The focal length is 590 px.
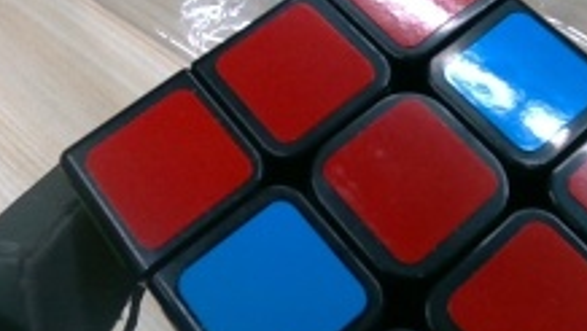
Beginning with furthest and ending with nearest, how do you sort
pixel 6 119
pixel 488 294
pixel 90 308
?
1. pixel 6 119
2. pixel 90 308
3. pixel 488 294

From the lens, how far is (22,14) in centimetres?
23.8

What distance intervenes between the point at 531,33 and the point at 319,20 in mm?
23

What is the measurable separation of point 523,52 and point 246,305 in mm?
38

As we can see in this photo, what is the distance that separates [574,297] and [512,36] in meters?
0.027

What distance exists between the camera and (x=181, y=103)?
0.204 feet

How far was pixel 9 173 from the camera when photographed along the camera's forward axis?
8.20 inches

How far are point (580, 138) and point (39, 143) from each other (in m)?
0.196

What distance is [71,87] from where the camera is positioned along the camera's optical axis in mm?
223

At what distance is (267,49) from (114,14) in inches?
7.62

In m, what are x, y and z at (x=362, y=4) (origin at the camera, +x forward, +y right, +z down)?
(0.064, 0.008, -0.018)

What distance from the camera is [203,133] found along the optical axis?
0.060 metres

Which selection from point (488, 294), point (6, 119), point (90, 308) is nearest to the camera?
point (488, 294)

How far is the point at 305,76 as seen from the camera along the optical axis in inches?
2.41

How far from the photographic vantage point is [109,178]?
6.0cm

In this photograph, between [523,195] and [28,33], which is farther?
[28,33]

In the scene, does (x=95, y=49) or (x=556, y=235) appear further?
(x=95, y=49)

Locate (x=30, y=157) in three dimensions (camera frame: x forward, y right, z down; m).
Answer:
(0.211, -0.092, -0.003)

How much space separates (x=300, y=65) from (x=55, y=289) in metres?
0.037

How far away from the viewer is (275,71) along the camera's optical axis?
6.2cm

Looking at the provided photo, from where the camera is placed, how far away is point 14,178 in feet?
0.681

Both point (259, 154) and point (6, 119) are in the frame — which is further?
point (6, 119)

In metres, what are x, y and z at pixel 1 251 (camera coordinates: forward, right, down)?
(0.063, -0.030, 0.009)
